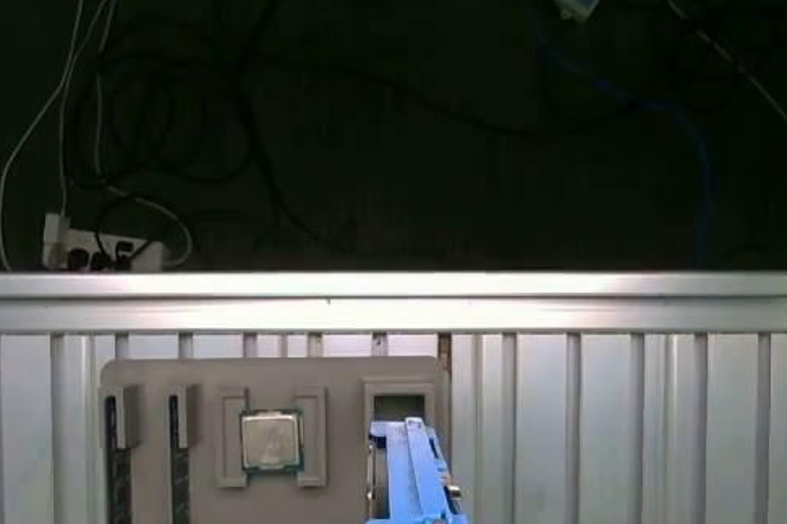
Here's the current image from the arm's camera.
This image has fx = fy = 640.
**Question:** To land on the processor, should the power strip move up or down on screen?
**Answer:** Down.

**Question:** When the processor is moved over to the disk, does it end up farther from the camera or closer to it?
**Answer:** Closer.

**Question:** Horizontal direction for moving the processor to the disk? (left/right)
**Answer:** Right.

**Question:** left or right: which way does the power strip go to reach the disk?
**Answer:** Right.

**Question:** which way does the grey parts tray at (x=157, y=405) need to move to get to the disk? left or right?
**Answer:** Right.

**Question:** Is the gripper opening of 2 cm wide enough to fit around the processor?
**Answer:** No.

